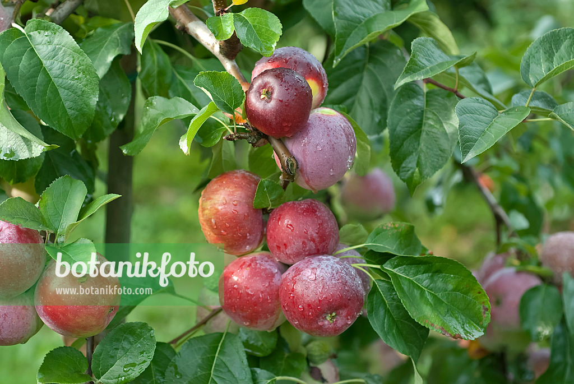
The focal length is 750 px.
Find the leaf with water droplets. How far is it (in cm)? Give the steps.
Location: (124, 354)
Edges: (97, 379), (151, 328)
Size in pixels = sqrt((151 - 97)^2 + (379 - 328)^2) = 74 px
True size ≈ 6.2 cm
Depth = focal length * true size / size in pixels = 750 * 6.2 / 74 = 62.8 cm
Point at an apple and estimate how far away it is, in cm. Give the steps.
Location: (232, 213)
Edges: (226, 172), (237, 254)
Size in pixels = sqrt((237 - 226)^2 + (254 - 172)^2) = 83 px
True size ≈ 7.2 cm
Depth = focal length * true size / size in pixels = 750 * 7.2 / 83 = 65.1 cm
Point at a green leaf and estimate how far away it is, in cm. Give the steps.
Location: (440, 295)
Edges: (388, 260), (486, 325)
Size in pixels = sqrt((486 - 388)^2 + (325 - 260)^2) = 118 px
True size ≈ 9.8 cm
Depth = focal length * true size / size in pixels = 750 * 9.8 / 118 = 62.3 cm
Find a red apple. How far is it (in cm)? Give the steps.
Location: (76, 304)
Edges: (33, 298), (117, 305)
Size in pixels = sqrt((117 - 33)^2 + (305 - 298)^2) = 84 px
True size ≈ 6.9 cm
Depth = focal length * true size / size in pixels = 750 * 6.9 / 84 = 61.6 cm
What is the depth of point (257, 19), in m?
0.604
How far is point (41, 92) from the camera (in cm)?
62.9
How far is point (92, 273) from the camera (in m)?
0.609
